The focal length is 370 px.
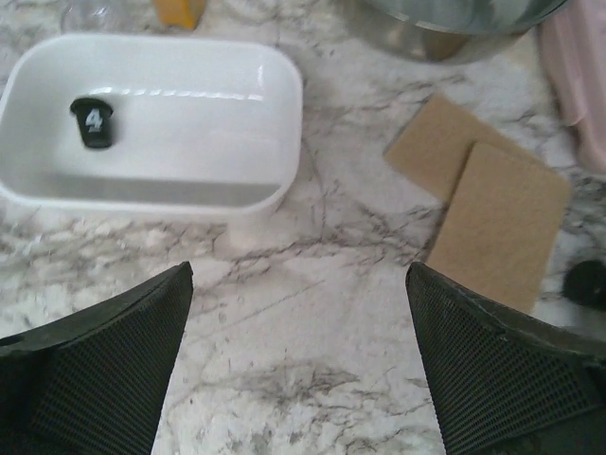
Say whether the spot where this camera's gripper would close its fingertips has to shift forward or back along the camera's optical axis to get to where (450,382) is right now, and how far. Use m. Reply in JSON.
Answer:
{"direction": "back", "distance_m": 0.042}

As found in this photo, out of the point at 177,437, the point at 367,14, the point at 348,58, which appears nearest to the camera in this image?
the point at 177,437

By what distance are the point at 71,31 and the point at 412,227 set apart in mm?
420

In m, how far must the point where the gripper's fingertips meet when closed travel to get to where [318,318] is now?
0.184

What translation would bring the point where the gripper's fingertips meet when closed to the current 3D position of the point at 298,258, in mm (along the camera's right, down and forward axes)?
(0, 8, 189)

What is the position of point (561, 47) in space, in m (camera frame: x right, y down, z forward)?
(0.262, -0.186, 0.377)

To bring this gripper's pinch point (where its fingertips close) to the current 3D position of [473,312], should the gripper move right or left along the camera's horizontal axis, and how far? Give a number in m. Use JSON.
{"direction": "right", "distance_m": 0.049}

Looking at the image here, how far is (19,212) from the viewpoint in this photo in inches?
13.34

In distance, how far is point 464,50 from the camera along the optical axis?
1.190ft

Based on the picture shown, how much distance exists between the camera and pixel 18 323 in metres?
0.310

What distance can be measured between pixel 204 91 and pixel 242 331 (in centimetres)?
23.8

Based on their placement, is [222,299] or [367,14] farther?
[367,14]

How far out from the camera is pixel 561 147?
0.385 meters

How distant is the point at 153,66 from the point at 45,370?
35.2 centimetres

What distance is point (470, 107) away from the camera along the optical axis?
0.394 meters

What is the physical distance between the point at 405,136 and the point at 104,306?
13.11 inches

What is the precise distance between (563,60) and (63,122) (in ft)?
1.643

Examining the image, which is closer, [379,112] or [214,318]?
[214,318]

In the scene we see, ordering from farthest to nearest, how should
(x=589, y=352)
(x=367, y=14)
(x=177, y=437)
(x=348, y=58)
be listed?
1. (x=348, y=58)
2. (x=367, y=14)
3. (x=177, y=437)
4. (x=589, y=352)

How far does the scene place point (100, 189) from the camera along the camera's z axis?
1.135 feet

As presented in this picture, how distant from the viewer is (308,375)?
30.8cm

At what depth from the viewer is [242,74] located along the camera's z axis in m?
0.355

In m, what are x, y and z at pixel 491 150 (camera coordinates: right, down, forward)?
(0.180, -0.077, 0.356)

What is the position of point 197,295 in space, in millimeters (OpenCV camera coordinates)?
(-94, 57, 324)

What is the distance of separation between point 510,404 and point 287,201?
0.954 feet

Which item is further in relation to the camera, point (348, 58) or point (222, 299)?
point (348, 58)

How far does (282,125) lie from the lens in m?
0.373
